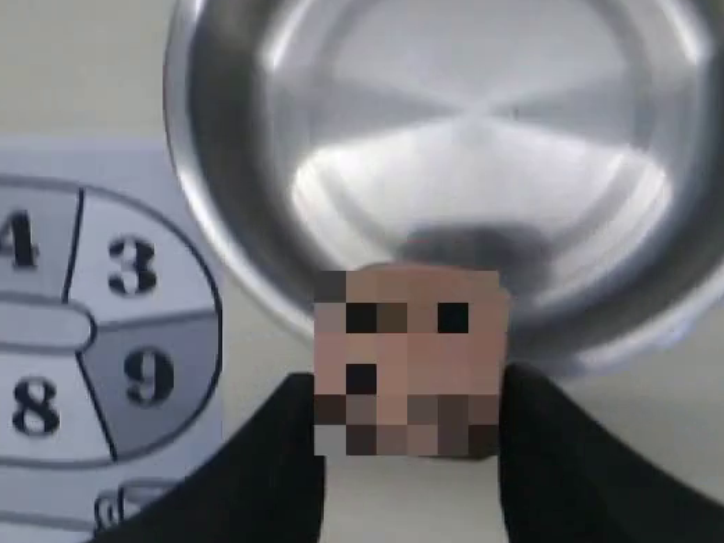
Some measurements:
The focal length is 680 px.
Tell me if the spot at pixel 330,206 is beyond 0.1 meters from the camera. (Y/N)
Y
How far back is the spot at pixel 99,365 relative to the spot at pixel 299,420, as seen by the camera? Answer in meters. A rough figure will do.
0.16 meters
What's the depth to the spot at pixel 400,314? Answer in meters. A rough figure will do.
0.11 meters
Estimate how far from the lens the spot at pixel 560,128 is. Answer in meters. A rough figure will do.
0.23 meters
